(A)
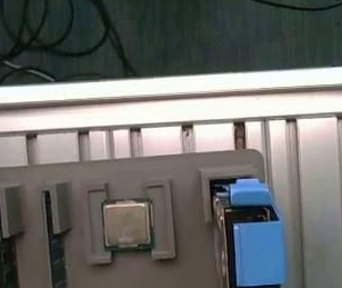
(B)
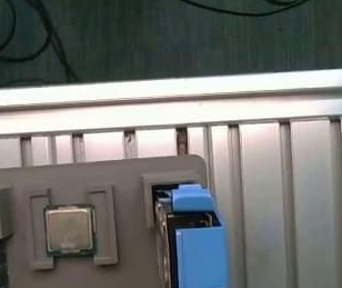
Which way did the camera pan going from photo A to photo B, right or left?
right

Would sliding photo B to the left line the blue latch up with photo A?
no

